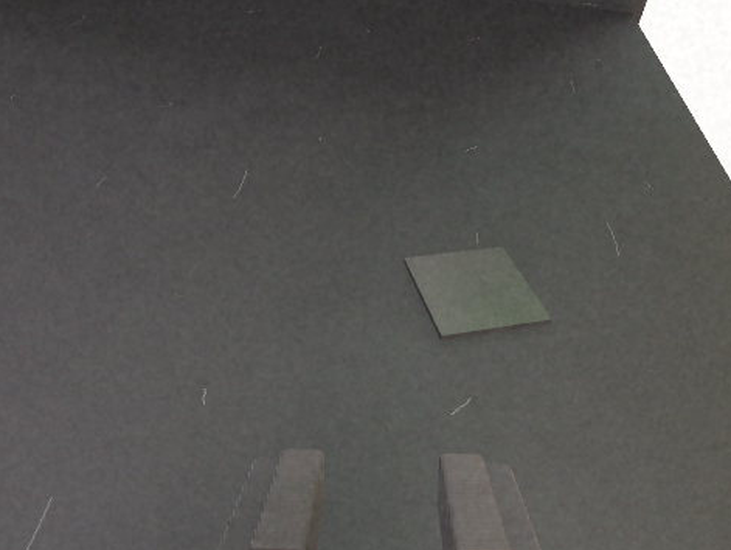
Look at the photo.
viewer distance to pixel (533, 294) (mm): 300
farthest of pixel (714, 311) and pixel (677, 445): pixel (714, 311)
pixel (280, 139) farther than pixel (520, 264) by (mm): 86
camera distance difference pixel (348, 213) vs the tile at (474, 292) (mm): 50
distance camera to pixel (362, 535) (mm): 203
